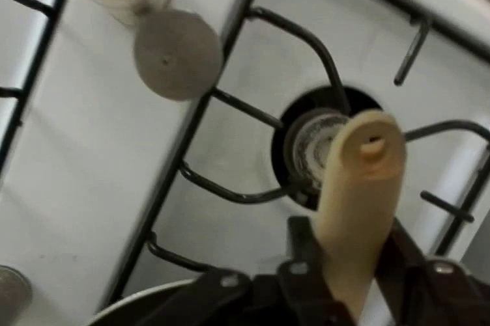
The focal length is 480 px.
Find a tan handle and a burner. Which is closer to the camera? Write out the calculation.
Tan handle: pixel (367, 154), depth ≈ 12.9 cm
Burner: pixel (315, 120), depth ≈ 36.5 cm
Depths: 12.9 < 36.5
Answer: tan handle
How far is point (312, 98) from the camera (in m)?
0.367
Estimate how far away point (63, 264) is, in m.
0.350
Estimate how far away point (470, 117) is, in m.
0.381
